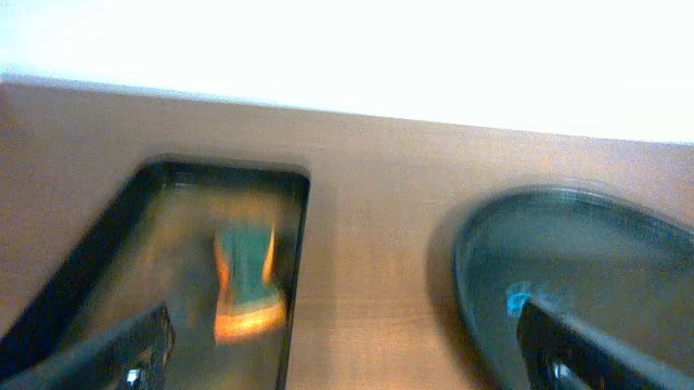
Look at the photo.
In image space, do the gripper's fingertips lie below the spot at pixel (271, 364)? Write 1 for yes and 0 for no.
0
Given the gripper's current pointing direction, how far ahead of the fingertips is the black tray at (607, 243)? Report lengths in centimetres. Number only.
27.8
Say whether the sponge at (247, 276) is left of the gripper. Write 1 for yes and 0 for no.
1
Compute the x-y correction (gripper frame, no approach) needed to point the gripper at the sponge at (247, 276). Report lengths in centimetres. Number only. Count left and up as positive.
(8.2, -11.4)
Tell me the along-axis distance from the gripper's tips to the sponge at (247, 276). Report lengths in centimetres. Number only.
15.9
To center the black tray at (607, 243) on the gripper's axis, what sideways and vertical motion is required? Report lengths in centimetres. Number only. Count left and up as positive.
(-30.9, -16.1)
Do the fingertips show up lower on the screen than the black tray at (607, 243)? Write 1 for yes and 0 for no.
1
